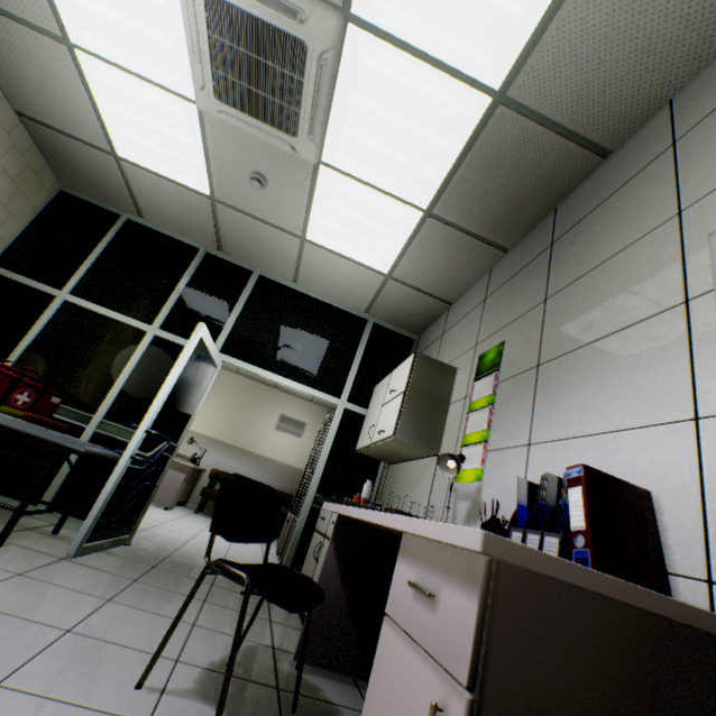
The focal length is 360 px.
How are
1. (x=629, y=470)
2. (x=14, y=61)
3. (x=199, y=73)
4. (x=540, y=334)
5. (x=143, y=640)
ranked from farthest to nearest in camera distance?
(x=14, y=61), (x=199, y=73), (x=540, y=334), (x=143, y=640), (x=629, y=470)

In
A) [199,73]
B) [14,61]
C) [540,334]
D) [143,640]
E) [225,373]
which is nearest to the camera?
[143,640]

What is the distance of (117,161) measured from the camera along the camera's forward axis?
369cm

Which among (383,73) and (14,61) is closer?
(383,73)

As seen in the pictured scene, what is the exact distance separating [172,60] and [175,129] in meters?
0.61

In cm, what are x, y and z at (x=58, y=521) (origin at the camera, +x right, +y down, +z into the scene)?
(-249, 136, 299)

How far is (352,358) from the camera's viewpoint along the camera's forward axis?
181 inches

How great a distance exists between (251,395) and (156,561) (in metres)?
6.34

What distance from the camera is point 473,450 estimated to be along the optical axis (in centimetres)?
243

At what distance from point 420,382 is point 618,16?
2.42 m

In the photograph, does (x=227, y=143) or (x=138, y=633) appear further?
(x=227, y=143)

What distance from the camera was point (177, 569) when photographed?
314cm

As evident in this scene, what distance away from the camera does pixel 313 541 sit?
341 centimetres

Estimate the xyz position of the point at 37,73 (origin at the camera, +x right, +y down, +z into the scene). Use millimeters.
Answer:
(-2695, -2395, 3022)

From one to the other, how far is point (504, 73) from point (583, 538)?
2.38 metres

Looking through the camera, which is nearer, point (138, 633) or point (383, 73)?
point (138, 633)

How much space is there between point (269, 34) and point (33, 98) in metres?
2.69

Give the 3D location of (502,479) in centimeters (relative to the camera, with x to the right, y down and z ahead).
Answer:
(82, 69, 204)

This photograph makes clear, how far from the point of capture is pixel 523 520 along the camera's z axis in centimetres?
142

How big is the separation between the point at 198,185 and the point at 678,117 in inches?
147

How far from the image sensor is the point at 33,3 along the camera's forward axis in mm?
2518

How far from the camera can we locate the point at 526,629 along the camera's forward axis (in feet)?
2.54

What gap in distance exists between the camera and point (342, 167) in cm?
293
